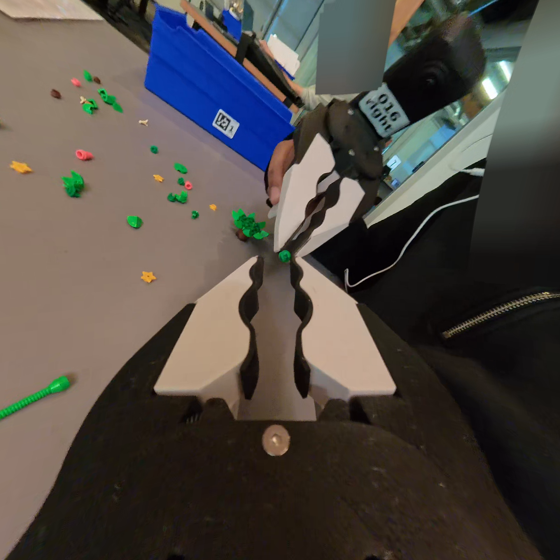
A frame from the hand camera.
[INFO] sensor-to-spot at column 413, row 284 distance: 0.259 metres
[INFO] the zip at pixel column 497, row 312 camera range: 0.195 metres
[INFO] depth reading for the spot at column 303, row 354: 0.074 metres
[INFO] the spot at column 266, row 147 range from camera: 0.465 metres
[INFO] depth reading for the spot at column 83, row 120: 0.244 metres
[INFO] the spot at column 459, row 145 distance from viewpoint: 2.513 metres
